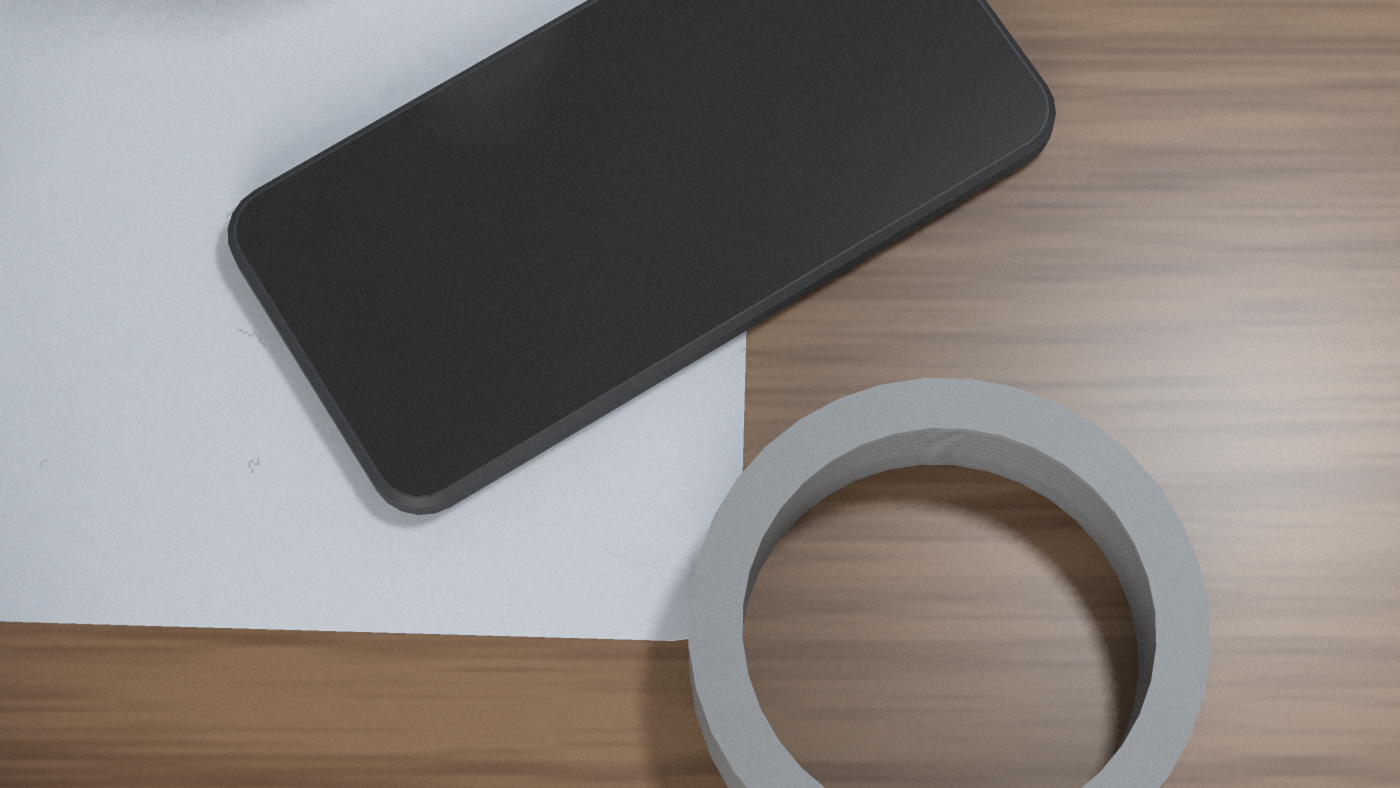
How long would a straight line from the phone at [616, 212] to point [14, 413] be? Round it.
Answer:
It's about 12 centimeters.
how far away is the phone at [616, 212] from the camera in this shot
Round it.
Answer:
The camera is 60 centimeters from the phone at [616, 212].
Depth reading at point [238, 11]? Round it.
Answer:
62 centimeters from the camera.
What's the distance to point [558, 329] from the camera position? Round it.
Answer:
About 59 centimeters from the camera.
